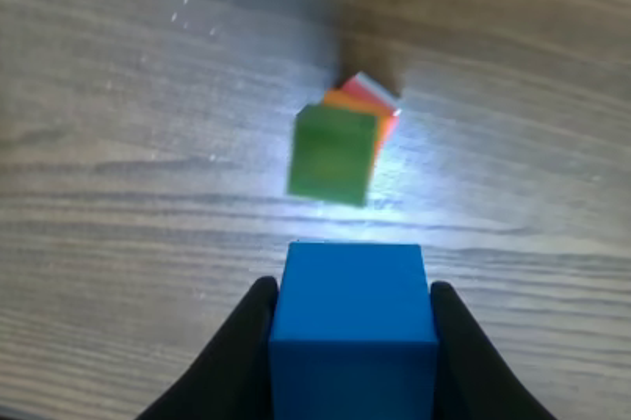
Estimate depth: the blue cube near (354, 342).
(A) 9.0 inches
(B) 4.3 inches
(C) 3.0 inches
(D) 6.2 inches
C
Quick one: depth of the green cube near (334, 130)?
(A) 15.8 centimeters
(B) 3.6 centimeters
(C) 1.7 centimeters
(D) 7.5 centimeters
A
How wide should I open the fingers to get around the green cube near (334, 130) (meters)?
0.025 meters
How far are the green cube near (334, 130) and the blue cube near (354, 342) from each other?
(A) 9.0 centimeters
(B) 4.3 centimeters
A
